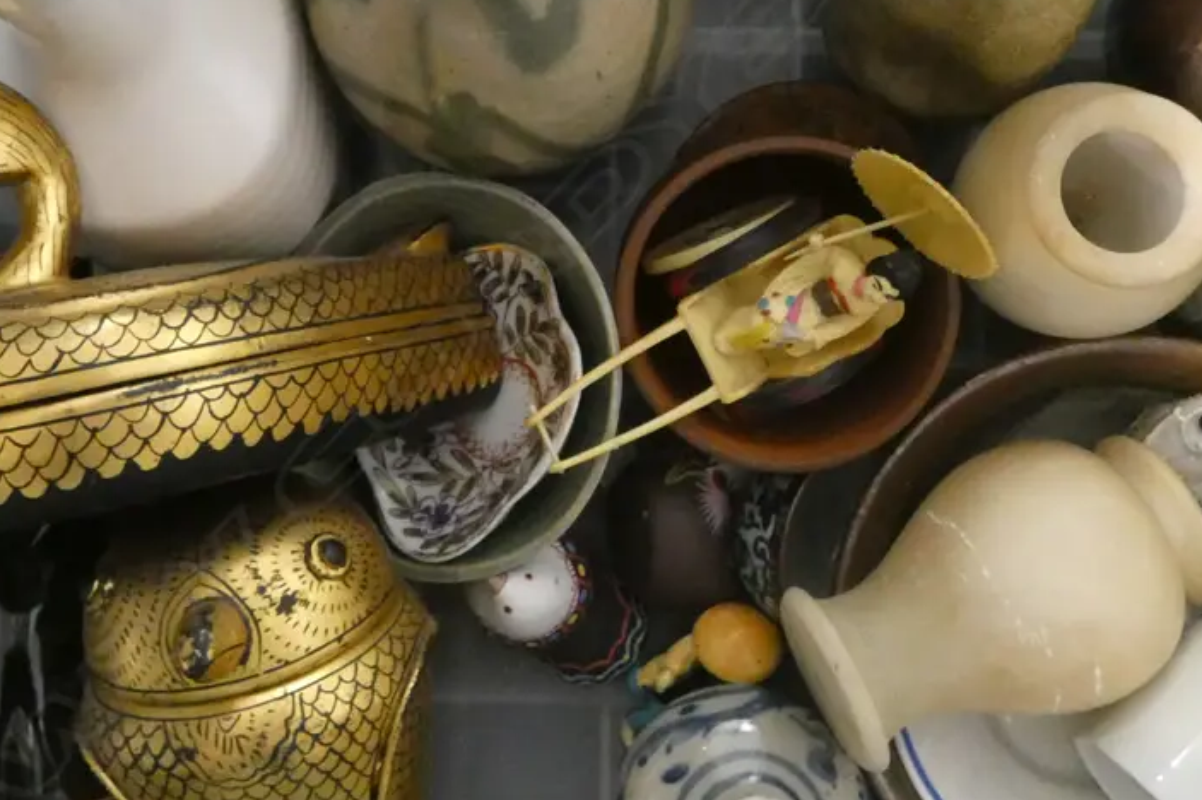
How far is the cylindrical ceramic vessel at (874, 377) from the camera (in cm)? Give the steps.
Edge pixels: (613, 305), (962, 305)
Physical size: about 12.0 cm
Size in the image = 962 - 613 = 349 px
Focal length: about 1550 px
Distance = focal length * physical size / size in the image = 1550 * 12.0 / 349 = 53.3 cm
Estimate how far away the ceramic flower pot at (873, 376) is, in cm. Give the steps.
Edge pixels: (612, 305), (961, 305)
Physical size: about 12.0 cm
Size in the image = 961 - 612 = 349 px
Distance = focal length * physical size / size in the image = 1550 * 12.0 / 349 = 53.3 cm
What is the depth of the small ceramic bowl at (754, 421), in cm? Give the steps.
Edge pixels: (612, 305), (962, 305)
Physical size: about 12.1 cm
Size in the image = 962 - 612 = 350 px
Distance = focal length * physical size / size in the image = 1550 * 12.1 / 350 = 53.6 cm
